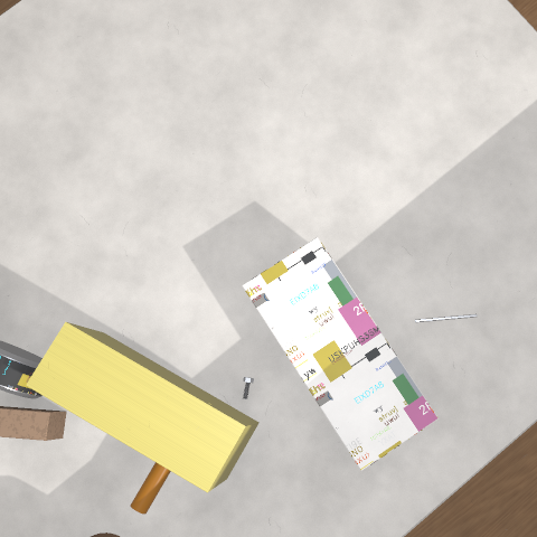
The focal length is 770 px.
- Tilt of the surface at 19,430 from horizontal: 0 degrees
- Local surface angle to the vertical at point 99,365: 90 degrees
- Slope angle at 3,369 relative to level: 20 degrees
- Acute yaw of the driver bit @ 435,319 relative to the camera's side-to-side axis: 4 degrees
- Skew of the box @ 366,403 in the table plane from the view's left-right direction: 58 degrees
